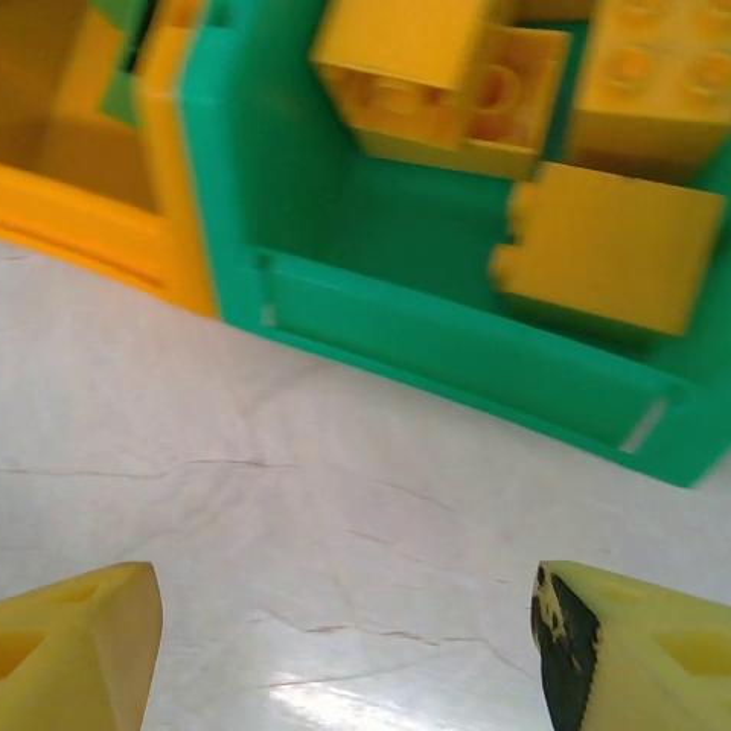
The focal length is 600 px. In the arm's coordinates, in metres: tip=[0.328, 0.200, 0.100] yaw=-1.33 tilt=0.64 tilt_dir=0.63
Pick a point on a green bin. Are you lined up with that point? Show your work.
Green bin: pixel (465, 343)
Going straight down, the gripper lands at: (423, 522)
Error right in the picture ≈ 0.017 m
Error up in the picture ≈ 0.044 m
Picture right, in the arm's axes = (cos(yaw), sin(yaw)) = (cos(-1.33), sin(-1.33)) = (0.238, -0.971)
Picture up, in the arm's axes = (-sin(yaw), cos(yaw)) = (0.971, 0.238)
Move = error right * picture right + error up * picture up = 0.017 * (0.238, -0.971) + 0.044 * (0.971, 0.238) = (0.047, -0.006) m
Goal = tip + move = (0.328, 0.200) + (0.047, -0.006) = (0.375, 0.194) m
Distance to move = sqrt(0.047^2 + (-0.006)^2) = 0.047 m
Lined up (within 0.02 m)? 0.047 >= 0.02, so no
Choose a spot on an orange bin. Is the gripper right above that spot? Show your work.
Orange bin: pixel (38, 185)
Going straight down, the gripper lands at: (423, 522)
Error right in the picture ≈ -0.099 m
Error up in the picture ≈ 0.096 m
Picture right, in the arm's axes = (cos(yaw), sin(yaw)) = (cos(-1.33), sin(-1.33)) = (0.238, -0.971)
Picture up, in the arm's axes = (-sin(yaw), cos(yaw)) = (0.971, 0.238)
Move = error right * picture right + error up * picture up = -0.099 * (0.238, -0.971) + 0.096 * (0.971, 0.238) = (0.070, 0.119) m
Goal = tip + move = (0.328, 0.200) + (0.070, 0.119) = (0.398, 0.319) m
Distance to move = sqrt(0.070^2 + 0.119^2) = 0.138 m
Lined up (within 0.02 m)? 0.138 >= 0.02, so no
